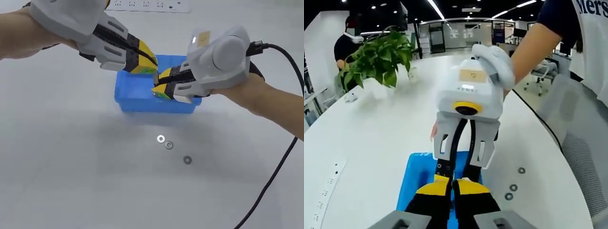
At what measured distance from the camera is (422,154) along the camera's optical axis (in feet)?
0.732

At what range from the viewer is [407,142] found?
32.4cm

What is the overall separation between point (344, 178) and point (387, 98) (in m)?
0.446

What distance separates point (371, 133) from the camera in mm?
361

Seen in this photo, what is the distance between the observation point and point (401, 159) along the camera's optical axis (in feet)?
0.899

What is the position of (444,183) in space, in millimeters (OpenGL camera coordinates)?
(-9, -61, -105)

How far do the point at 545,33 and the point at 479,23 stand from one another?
653.8 centimetres

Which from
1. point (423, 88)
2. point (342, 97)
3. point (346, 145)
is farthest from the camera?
point (342, 97)

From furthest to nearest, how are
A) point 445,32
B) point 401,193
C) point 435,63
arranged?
1. point 445,32
2. point 435,63
3. point 401,193

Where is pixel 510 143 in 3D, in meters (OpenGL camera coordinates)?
(0.131, -0.069, -0.294)

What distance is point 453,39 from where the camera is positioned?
563.2 centimetres

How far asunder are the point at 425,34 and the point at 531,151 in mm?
6838

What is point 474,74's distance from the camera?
122 millimetres

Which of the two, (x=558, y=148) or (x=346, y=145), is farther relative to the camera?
(x=346, y=145)

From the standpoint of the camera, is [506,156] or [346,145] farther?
[346,145]

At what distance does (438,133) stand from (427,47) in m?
6.666

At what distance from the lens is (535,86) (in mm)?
2474

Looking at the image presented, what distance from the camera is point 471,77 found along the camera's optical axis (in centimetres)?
12.1

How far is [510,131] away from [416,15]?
634.4 centimetres

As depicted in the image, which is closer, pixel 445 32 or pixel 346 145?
pixel 346 145

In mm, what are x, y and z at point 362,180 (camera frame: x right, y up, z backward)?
(-212, -147, -216)

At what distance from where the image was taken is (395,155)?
0.285 metres
